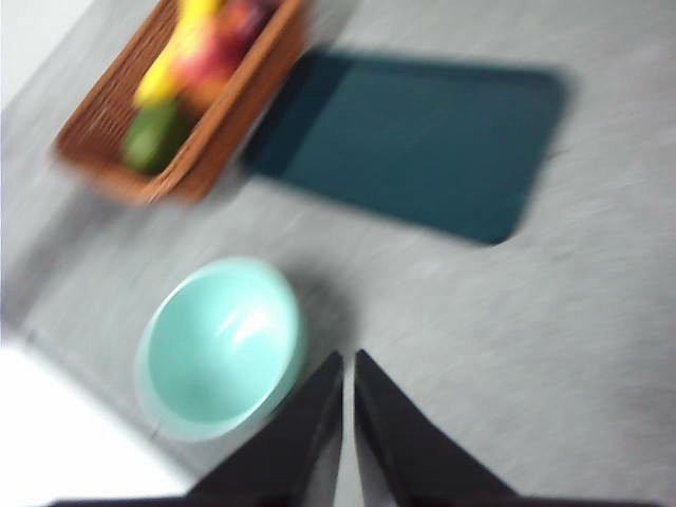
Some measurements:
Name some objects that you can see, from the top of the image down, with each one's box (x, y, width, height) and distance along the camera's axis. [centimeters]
brown basket: [56, 0, 250, 204], 51.0 cm
yellow banana: [133, 0, 91, 107], 49.0 cm
red apple: [172, 20, 68, 68], 45.4 cm
dark rectangular tray: [244, 51, 320, 192], 38.5 cm
green avocado: [121, 100, 72, 75], 44.8 cm
mint green bowl: [136, 258, 169, 182], 38.4 cm

